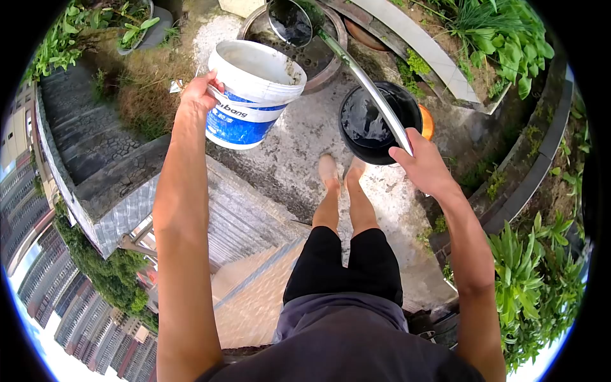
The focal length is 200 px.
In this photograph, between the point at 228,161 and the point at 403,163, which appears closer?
the point at 403,163

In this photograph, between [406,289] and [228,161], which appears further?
[406,289]

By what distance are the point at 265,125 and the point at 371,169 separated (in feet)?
2.373

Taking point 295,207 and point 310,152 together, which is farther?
point 295,207

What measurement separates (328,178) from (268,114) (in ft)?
2.091

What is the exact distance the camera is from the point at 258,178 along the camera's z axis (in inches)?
46.35

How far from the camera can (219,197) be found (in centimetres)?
168.9

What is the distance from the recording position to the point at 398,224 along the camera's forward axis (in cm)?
116.7

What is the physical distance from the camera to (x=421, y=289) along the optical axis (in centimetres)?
145.7

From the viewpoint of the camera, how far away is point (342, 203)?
1.175 meters

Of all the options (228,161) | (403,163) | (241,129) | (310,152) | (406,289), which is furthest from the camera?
(406,289)

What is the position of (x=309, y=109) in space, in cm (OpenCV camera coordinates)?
(5.8, -45.6, 95.1)

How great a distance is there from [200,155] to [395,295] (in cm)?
57.0

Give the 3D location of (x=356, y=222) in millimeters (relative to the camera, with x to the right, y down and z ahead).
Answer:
(234, 103, 765)

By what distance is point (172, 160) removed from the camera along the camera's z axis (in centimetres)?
25.5

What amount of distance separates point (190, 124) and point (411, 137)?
384mm

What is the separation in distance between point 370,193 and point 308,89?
73.4cm

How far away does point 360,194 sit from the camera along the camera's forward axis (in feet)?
2.861

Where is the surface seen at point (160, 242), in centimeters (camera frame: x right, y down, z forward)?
(-18.7, 6.1, 21.3)

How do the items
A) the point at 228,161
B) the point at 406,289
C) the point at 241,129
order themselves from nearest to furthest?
the point at 241,129, the point at 228,161, the point at 406,289

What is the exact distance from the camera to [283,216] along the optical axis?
1290 mm

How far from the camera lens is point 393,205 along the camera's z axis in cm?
110.8

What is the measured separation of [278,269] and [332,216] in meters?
0.891
